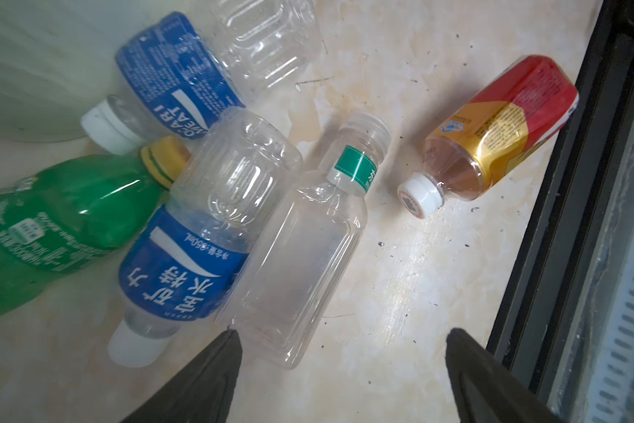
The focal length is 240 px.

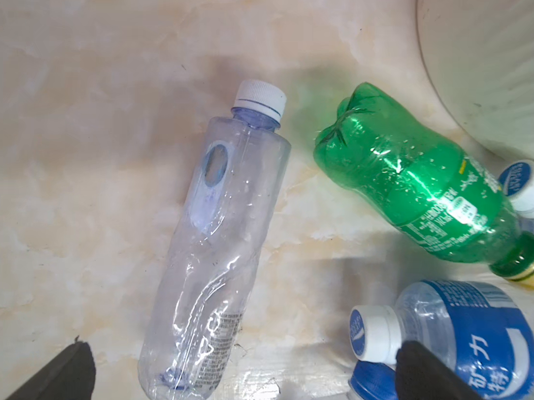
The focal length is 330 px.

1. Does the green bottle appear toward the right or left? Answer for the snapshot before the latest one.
Left.
